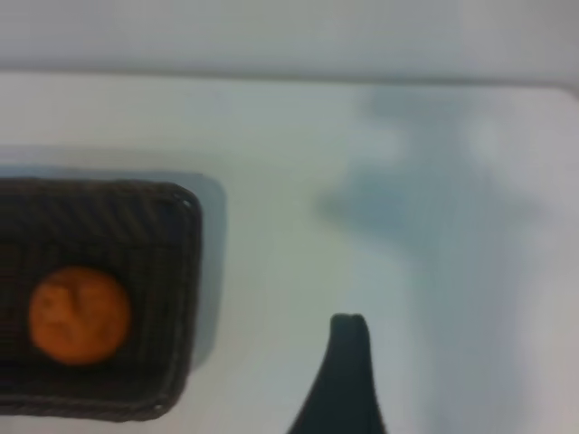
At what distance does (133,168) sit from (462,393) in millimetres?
417

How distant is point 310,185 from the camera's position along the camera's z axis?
520mm

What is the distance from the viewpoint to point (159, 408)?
0.382 m

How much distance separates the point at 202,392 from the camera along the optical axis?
1.453 feet

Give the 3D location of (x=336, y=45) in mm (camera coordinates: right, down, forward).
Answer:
(51, -183, 528)

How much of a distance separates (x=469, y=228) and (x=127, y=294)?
0.370 meters

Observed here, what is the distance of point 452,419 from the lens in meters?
0.424

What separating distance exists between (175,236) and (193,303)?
11.0 centimetres

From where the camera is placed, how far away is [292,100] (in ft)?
1.862

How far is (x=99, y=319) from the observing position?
0.444 meters

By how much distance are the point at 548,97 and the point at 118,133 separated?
51.4 centimetres

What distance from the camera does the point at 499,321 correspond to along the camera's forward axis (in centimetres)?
45.6

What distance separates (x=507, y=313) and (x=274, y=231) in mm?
248

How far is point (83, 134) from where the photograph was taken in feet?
1.832

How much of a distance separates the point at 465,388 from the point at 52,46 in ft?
1.929

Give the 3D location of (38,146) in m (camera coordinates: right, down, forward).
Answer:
(-0.299, -0.072, 0.553)

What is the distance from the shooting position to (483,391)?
0.433 metres

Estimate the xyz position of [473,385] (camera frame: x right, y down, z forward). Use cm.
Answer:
(16.8, 16.6, 43.5)
